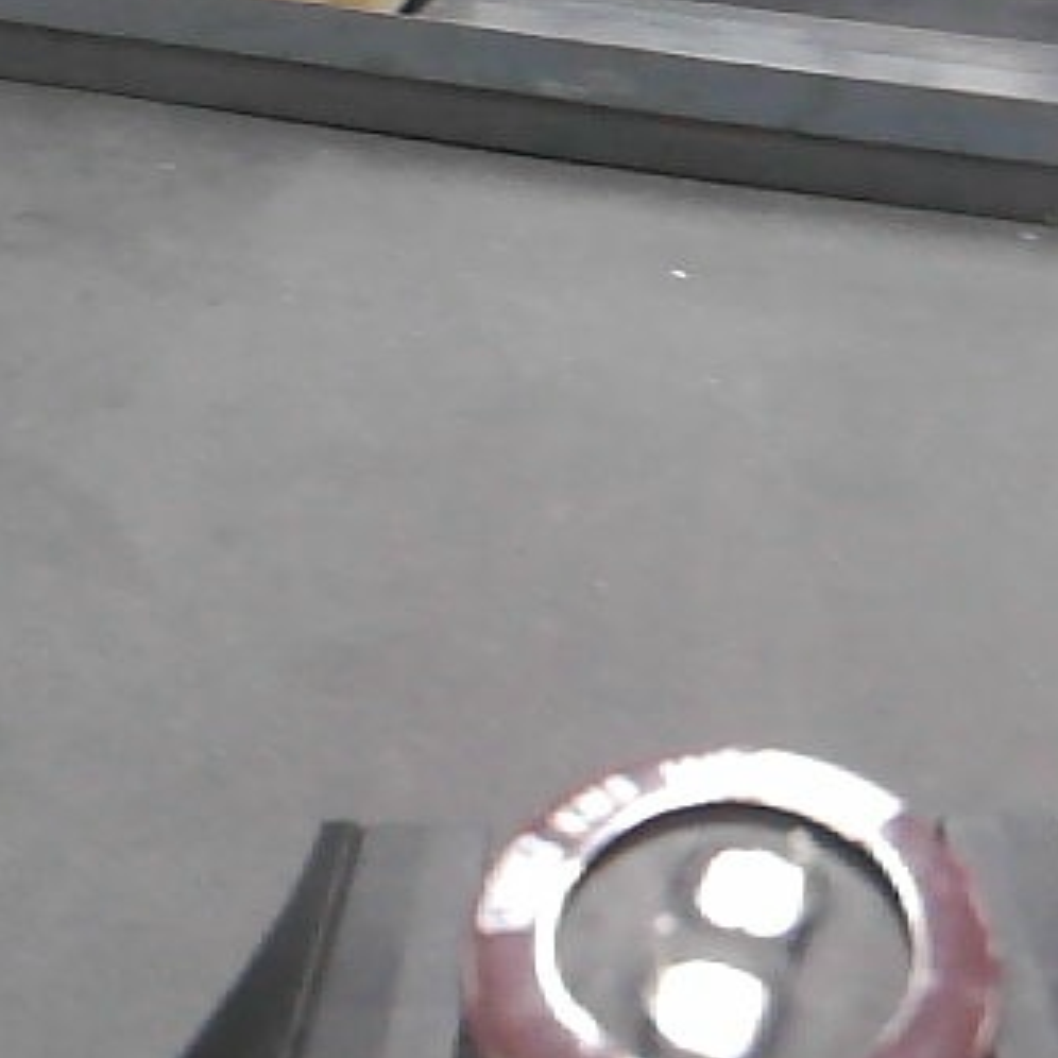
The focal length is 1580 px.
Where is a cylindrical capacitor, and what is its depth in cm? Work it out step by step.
Position in the image: (734, 976)
Opposite edges: (470, 1037), (992, 1037)
Apparent size = 992 − 470 = 522 px
Physical size ≈ 2.9 cm
Distance = focal length × physical size / apparent size = 1580 × 2.9 / 522 = 8.8 cm
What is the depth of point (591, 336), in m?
0.812
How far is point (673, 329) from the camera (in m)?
0.822
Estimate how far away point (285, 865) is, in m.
0.538
